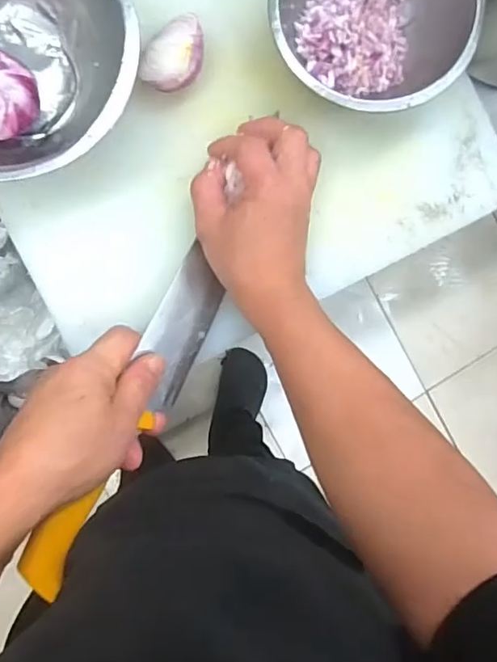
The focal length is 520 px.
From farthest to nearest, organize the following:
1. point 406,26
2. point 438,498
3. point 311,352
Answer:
point 406,26 > point 311,352 > point 438,498

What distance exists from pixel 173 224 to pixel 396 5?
25.0 cm

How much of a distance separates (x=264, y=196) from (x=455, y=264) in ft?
3.804

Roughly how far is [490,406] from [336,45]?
3.992 feet

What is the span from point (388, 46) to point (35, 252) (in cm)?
31.0

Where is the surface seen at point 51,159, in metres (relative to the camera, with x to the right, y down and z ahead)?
(-0.124, -0.108, 0.324)

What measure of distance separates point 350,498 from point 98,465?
147 mm

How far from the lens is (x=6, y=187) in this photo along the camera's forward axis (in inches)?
14.78

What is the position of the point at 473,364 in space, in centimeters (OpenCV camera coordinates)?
(59.6, 8.8, 139.1)

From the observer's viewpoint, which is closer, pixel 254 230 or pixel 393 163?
pixel 254 230

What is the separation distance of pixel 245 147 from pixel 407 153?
0.155m

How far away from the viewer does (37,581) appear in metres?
0.335

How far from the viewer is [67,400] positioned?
1.006ft

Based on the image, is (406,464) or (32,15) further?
(32,15)

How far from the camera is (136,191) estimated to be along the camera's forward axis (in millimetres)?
396

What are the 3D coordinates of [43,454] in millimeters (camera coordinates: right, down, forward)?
(-113, 68, 292)

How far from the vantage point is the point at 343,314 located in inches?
53.24

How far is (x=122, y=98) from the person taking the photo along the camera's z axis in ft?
1.096

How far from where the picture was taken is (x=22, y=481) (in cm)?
28.5

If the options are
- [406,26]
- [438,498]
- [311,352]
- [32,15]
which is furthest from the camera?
[406,26]

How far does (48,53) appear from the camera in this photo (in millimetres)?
381

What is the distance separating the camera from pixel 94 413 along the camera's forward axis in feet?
1.012

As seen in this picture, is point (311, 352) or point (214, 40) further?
point (214, 40)
